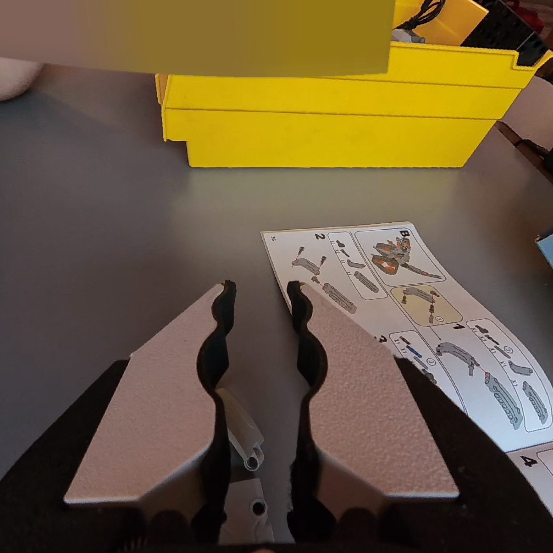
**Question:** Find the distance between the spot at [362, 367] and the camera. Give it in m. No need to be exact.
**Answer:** 0.09 metres

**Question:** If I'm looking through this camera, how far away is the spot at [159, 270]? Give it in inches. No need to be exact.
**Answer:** 9 inches

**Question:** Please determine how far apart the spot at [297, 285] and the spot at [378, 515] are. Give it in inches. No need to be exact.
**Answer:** 3 inches

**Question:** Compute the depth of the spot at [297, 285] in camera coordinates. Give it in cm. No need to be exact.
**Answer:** 13 centimetres

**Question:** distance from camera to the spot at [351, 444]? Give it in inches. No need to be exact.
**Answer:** 3 inches

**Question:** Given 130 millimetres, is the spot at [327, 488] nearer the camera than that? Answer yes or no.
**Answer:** yes

